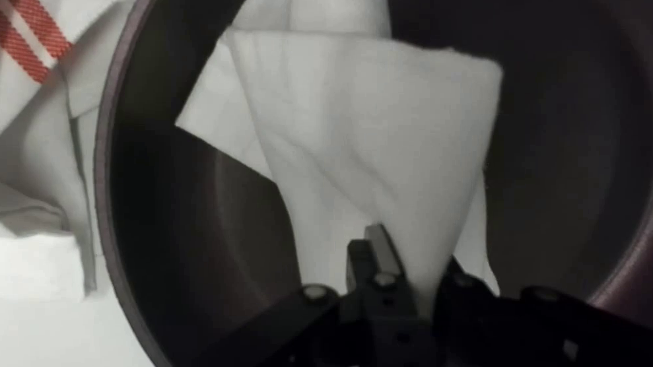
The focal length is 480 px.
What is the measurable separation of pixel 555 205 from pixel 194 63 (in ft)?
0.665

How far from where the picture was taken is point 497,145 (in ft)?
0.859

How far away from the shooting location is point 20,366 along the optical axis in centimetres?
27.9

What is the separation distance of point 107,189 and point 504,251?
0.684ft

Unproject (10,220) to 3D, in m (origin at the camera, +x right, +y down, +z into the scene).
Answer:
(-0.143, 0.017, 0.212)

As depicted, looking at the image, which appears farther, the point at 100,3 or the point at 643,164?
the point at 643,164

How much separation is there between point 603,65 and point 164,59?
21.3cm

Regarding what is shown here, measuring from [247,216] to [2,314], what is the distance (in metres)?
0.156

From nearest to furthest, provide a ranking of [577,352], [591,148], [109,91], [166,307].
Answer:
[577,352] → [109,91] → [166,307] → [591,148]

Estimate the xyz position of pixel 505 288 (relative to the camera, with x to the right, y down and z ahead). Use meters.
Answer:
(0.101, 0.060, 0.278)

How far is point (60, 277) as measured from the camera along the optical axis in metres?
0.254

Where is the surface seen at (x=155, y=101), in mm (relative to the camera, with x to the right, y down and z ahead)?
(-76, -36, 215)

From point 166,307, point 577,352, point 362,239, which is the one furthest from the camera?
point 166,307

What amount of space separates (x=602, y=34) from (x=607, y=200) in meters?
0.087

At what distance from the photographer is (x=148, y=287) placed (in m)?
0.220

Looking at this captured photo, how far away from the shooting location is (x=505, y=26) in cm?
24.8

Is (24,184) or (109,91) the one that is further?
(24,184)

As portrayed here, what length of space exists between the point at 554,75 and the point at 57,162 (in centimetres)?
25.6

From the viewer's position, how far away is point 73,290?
0.846 feet

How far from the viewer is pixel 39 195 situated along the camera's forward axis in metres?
0.248

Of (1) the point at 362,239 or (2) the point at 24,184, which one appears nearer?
(1) the point at 362,239

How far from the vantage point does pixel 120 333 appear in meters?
0.277

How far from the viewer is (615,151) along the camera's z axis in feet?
0.867
